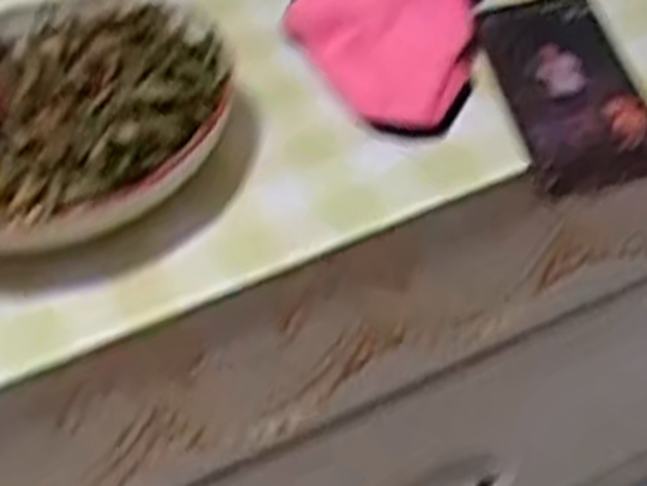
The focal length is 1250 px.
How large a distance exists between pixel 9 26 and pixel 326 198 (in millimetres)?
255

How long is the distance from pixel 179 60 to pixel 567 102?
0.22m

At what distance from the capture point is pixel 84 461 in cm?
66.7

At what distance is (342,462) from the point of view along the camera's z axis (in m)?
0.81

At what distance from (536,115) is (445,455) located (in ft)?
0.84

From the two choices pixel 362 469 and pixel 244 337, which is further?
pixel 362 469

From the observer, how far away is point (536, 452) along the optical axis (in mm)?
873

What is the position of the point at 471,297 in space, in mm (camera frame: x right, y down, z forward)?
(87, 32, 731)

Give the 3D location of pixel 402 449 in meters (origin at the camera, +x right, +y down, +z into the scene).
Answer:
(0.052, 0.134, 0.822)

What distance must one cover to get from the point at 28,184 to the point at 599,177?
0.979 ft

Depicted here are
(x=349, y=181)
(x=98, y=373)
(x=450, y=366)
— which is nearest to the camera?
(x=98, y=373)

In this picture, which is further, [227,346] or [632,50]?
[632,50]

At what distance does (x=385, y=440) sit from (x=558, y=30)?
284 mm

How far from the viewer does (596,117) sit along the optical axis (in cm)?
68.0

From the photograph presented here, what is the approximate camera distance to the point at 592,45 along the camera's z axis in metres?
0.72

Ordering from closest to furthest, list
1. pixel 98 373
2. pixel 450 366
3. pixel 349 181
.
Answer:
pixel 98 373, pixel 349 181, pixel 450 366

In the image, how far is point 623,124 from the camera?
0.67 meters

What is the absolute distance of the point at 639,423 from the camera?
3.062 feet

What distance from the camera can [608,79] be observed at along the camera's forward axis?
69.6cm

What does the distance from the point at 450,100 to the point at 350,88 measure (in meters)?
0.06

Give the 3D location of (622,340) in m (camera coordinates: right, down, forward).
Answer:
(0.208, 0.069, 0.861)

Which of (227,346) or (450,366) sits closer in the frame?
(227,346)

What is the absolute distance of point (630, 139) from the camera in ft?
2.21
